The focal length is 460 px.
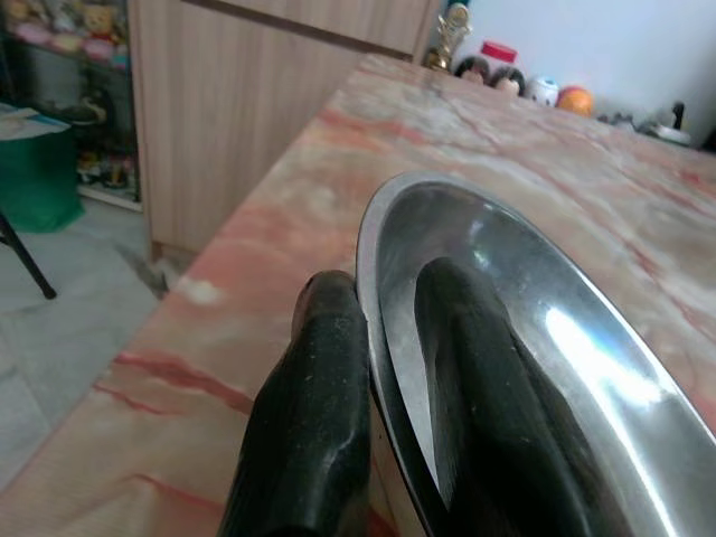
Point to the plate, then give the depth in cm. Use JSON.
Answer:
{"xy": [537, 335], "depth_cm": 20.8}

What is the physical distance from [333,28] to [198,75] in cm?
29.7

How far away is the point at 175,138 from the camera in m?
1.006

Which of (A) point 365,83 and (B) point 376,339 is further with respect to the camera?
(A) point 365,83

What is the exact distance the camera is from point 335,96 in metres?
0.509

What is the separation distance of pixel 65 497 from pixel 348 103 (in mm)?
449

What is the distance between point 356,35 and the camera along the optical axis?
2.753ft

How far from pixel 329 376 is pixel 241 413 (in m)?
0.120

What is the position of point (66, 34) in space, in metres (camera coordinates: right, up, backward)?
(-0.788, 0.625, -1.201)

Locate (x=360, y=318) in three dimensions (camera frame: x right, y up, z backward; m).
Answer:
(0.000, -0.009, -0.078)

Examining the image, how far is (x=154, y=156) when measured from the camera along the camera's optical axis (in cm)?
104.0

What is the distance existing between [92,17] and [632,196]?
1387mm

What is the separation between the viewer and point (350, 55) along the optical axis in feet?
2.824

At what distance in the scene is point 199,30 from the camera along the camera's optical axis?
34.34 inches

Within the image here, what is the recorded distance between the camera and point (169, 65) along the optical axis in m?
0.917

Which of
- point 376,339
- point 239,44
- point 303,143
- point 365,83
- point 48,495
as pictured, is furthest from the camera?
point 239,44

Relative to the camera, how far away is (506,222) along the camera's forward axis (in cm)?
19.7

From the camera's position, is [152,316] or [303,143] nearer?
[152,316]
